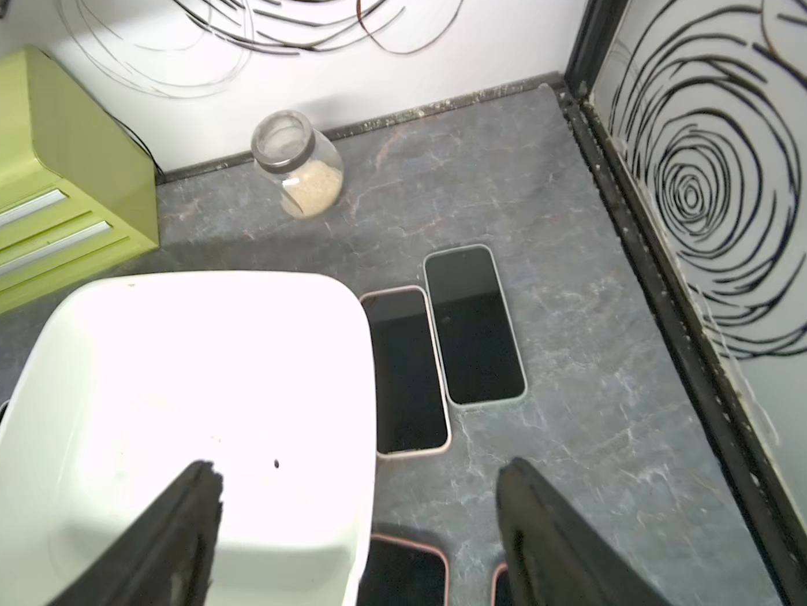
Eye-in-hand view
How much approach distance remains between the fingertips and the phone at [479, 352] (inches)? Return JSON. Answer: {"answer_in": 9.3}
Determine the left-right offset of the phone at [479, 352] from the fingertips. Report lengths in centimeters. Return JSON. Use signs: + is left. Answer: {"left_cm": -11.4}
